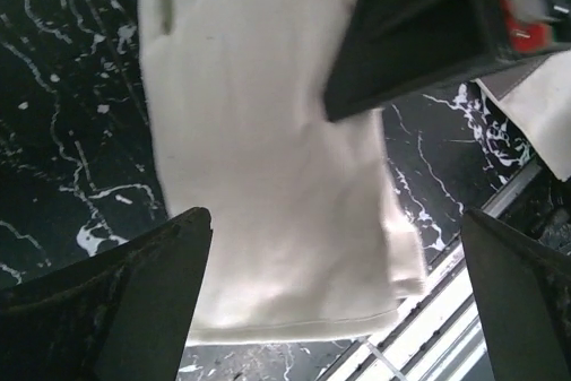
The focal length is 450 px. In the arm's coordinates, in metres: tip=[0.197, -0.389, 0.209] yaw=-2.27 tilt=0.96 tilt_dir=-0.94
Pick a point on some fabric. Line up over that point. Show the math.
Fabric: pixel (568, 102)
Spot straight below the gripper: (310, 213)
Gap right in the image: about 0.264 m
Gap up in the image: about 0.084 m
Image right, in the arm's axes = (cos(yaw), sin(yaw)) = (cos(-2.27), sin(-2.27)) = (-0.644, -0.765)
Image up, in the arm's axes = (-sin(yaw), cos(yaw)) = (0.765, -0.644)
Move = gap right * image right + gap up * image up = 0.264 * (-0.644, -0.765) + 0.084 * (0.765, -0.644) = (-0.106, -0.256) m
New position = tip + move = (0.197, -0.389) + (-0.106, -0.256) = (0.091, -0.645) m
Distance to move = sqrt((-0.106)^2 + (-0.256)^2) = 0.277 m
Lined up to begin with (within 0.02 m)? 0.277 >= 0.02, so no
